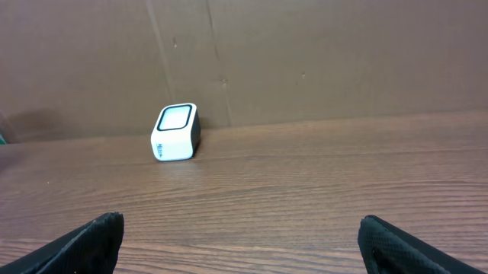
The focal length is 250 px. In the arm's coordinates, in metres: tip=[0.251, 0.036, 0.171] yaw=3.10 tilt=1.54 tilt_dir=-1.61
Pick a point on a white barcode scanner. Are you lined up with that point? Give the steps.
White barcode scanner: at (175, 136)
Spot straight below the gripper: below the picture
Offset right in the picture: about -0.160 m
Offset up in the picture: about 0.385 m
Picture right, in the arm's axes = (cos(yaw), sin(yaw)) = (cos(3.10), sin(3.10)) = (-0.999, 0.042)
Picture up, in the arm's axes = (-sin(yaw), cos(yaw)) = (-0.042, -0.999)
Move = offset right * picture right + offset up * picture up = -0.160 * (-0.999, 0.042) + 0.385 * (-0.042, -0.999) = (0.144, -0.391) m
Goal = tip + move = (0.251, 0.036) + (0.144, -0.391) = (0.395, -0.355) m
Distance to move = sqrt(0.144^2 + (-0.391)^2) = 0.417 m
Lined up (within 0.02 m)? 0.417 >= 0.02, so no
